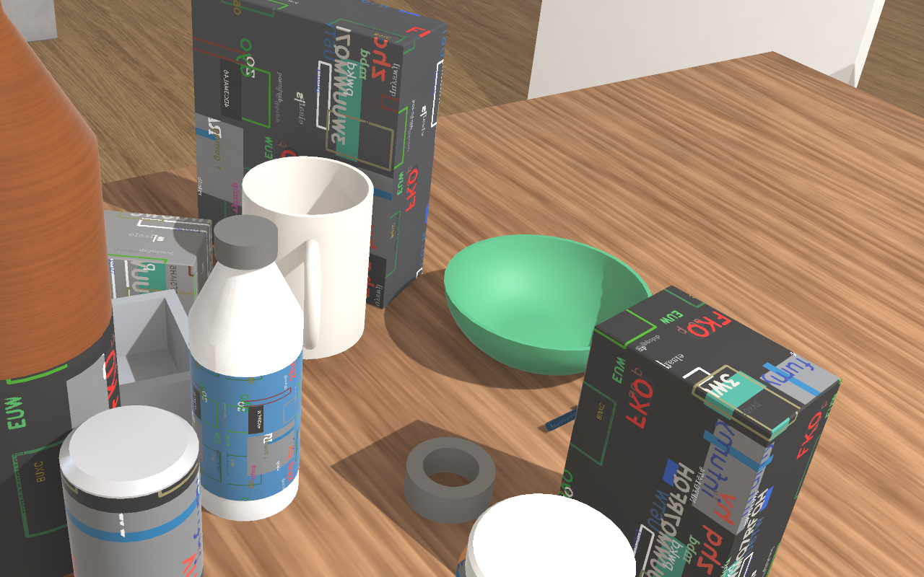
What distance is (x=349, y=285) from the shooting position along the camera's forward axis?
2.226 feet

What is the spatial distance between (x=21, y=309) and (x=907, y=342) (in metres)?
0.63

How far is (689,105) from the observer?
3.740ft

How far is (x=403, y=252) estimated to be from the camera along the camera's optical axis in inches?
29.53

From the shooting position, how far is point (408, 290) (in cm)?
77.6

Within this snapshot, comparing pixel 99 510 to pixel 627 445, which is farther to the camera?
pixel 627 445

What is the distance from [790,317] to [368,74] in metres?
0.37

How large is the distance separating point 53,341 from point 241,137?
1.147 ft

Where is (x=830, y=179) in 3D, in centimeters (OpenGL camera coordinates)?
(35.5, 10.5, -101.9)

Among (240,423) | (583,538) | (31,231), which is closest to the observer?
(31,231)

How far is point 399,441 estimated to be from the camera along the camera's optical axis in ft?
2.08

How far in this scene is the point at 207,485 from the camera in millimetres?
562

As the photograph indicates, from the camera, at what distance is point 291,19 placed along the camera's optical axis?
2.213 ft

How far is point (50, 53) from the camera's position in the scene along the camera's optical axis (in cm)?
297.8

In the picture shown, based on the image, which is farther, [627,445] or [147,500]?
[627,445]

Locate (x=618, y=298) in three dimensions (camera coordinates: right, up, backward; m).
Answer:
(0.111, -0.007, -0.749)

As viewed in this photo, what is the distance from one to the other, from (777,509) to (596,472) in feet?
0.29

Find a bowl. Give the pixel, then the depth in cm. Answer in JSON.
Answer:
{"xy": [538, 298], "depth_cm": 77.0}
